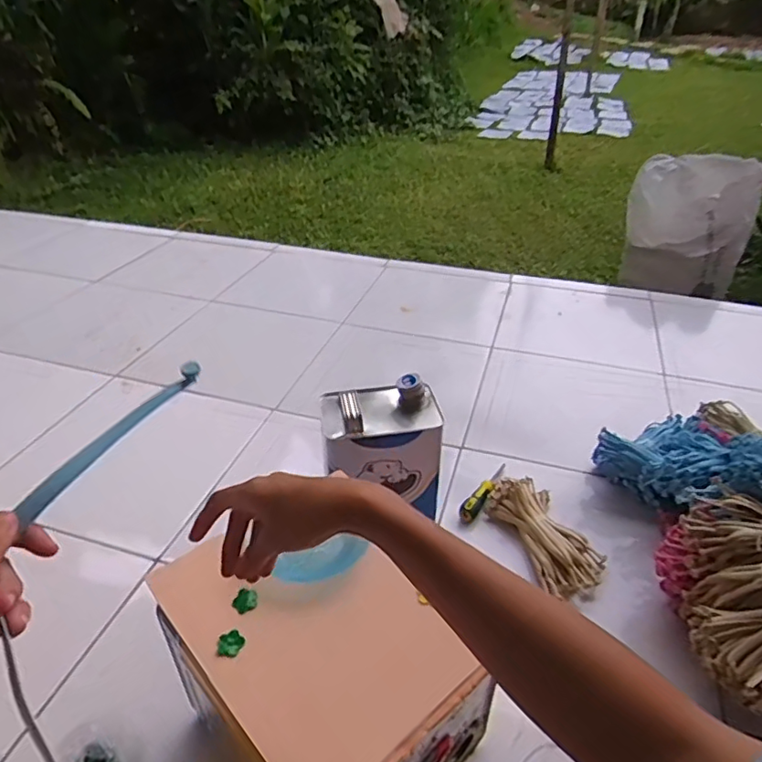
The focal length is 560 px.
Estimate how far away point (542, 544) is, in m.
0.863
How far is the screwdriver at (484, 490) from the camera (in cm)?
96.8
